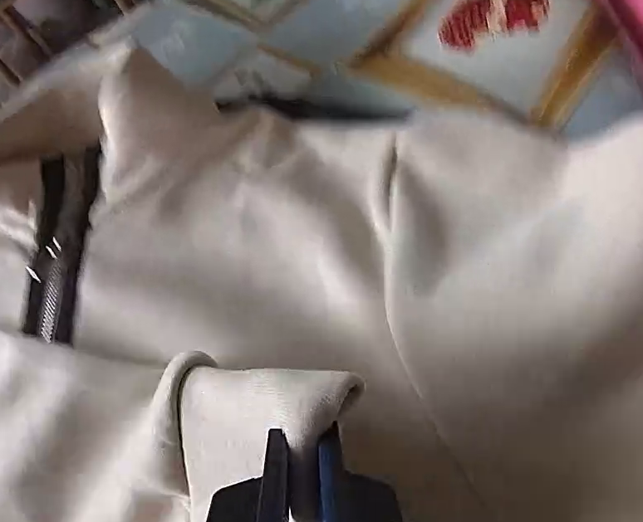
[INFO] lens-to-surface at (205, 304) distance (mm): 218
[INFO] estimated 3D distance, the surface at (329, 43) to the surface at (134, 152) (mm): 134
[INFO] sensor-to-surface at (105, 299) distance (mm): 241
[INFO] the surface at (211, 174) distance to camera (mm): 261
